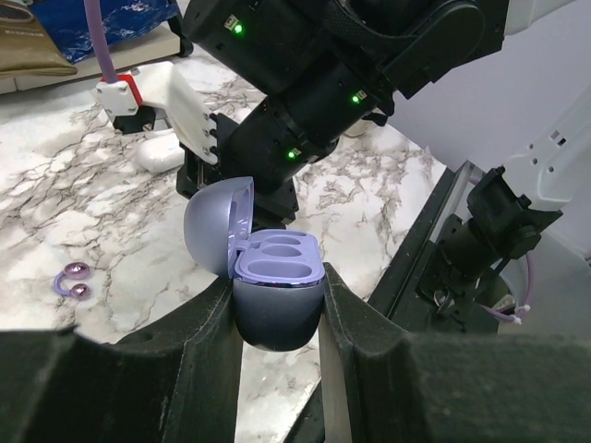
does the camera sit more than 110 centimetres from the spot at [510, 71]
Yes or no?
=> No
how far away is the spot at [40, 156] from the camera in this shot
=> 35.3 centimetres
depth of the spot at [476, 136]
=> 68.6 centimetres
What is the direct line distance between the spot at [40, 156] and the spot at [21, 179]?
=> 3.4 centimetres
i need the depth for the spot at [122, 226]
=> 34.1 centimetres
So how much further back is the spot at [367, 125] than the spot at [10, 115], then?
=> 24.4 centimetres
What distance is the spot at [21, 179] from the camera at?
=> 33.0 centimetres
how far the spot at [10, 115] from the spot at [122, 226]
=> 17.5 centimetres
